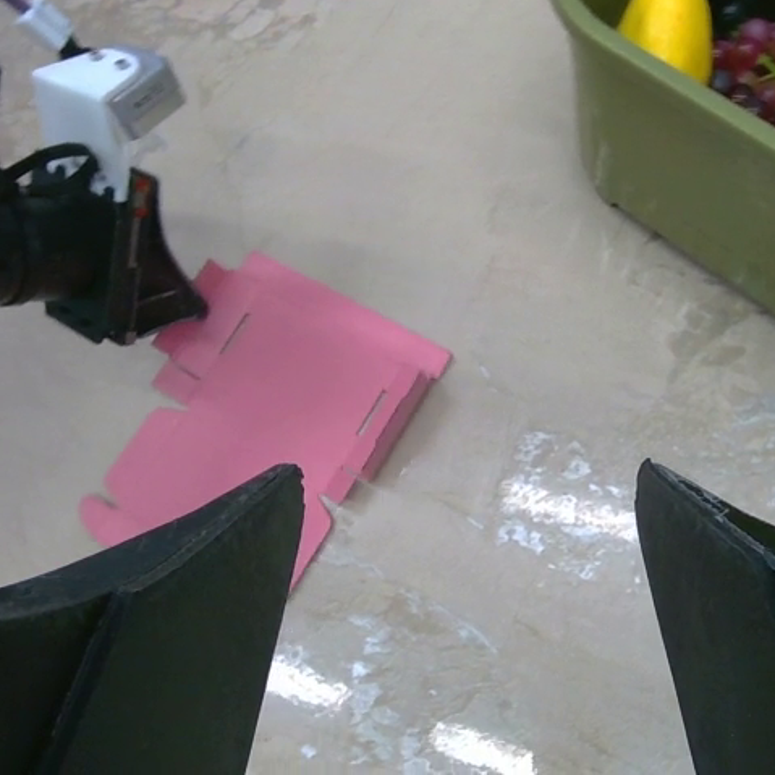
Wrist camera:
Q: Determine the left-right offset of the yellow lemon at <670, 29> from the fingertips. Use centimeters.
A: 10.6 cm to the right
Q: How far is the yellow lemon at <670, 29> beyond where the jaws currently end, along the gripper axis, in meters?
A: about 0.282 m
